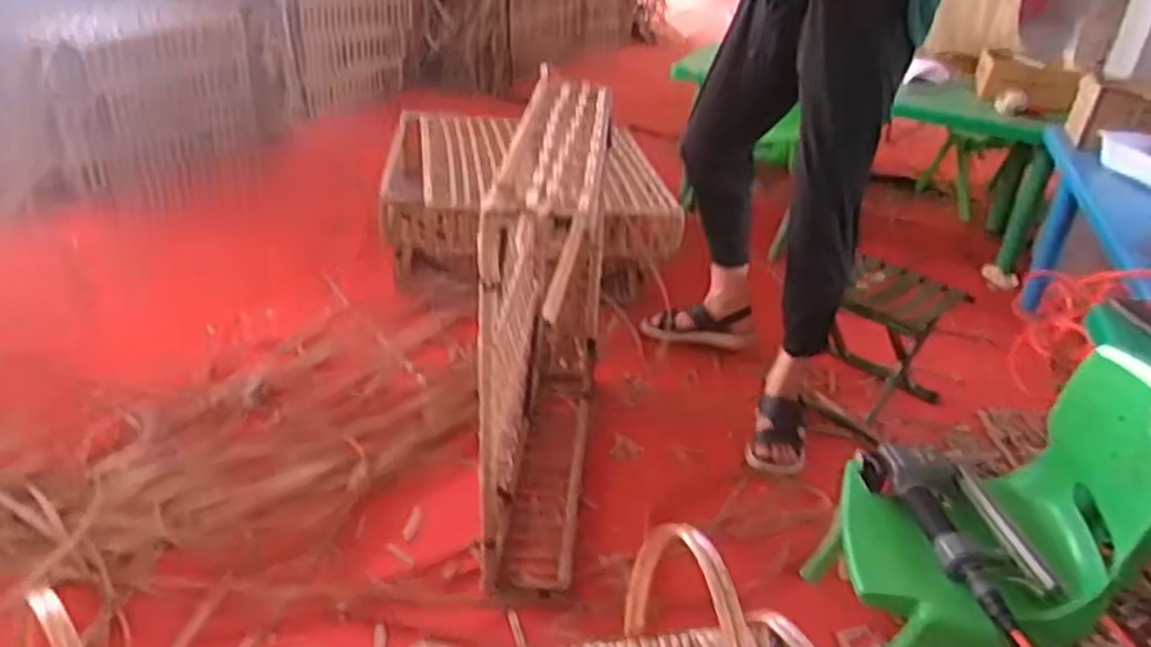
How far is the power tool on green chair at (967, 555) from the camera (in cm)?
104.4
